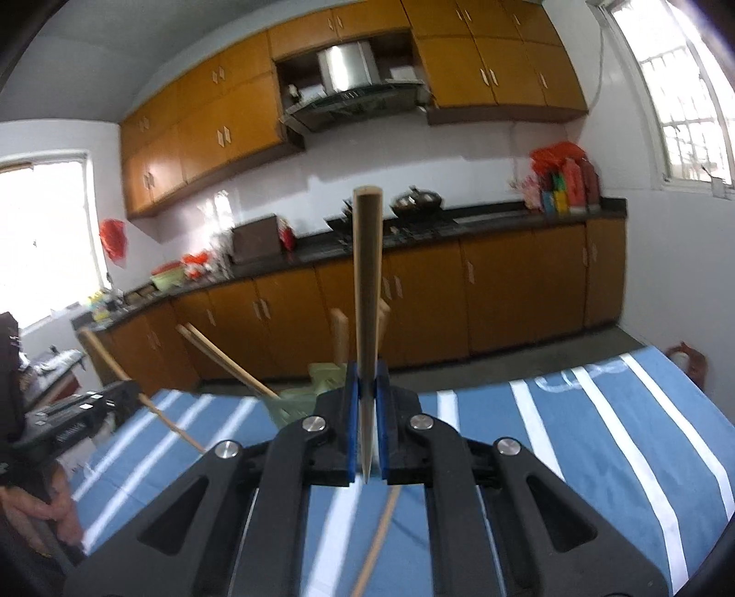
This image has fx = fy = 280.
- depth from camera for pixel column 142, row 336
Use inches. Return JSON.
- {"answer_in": 52.3}
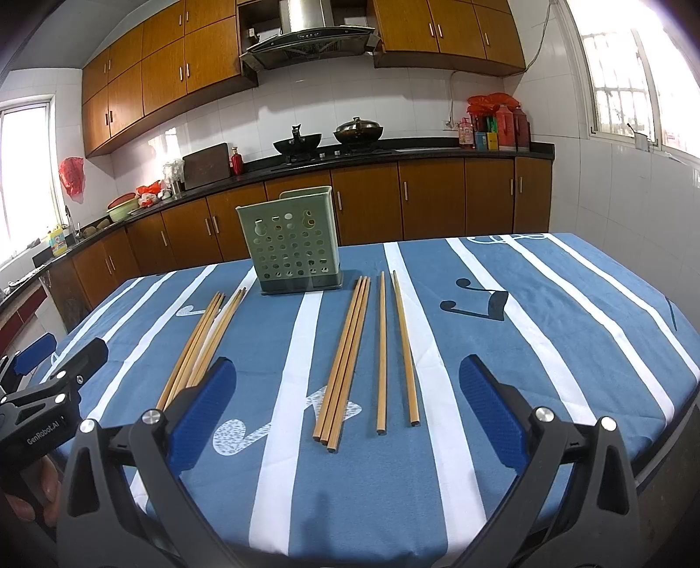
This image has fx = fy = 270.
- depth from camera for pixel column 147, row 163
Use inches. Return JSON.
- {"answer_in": 66.6}
